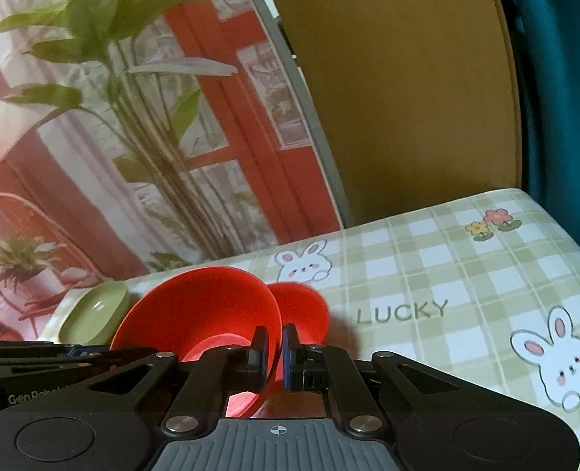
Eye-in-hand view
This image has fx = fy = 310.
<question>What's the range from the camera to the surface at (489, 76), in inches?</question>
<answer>12.2 inches</answer>
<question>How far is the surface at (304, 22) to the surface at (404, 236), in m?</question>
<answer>0.300 meters</answer>
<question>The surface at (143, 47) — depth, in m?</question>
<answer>0.320 meters</answer>
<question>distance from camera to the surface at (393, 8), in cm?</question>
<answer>29.9 centimeters</answer>
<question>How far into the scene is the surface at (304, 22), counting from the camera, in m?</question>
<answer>0.328 meters</answer>
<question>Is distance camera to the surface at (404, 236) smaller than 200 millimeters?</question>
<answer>no</answer>
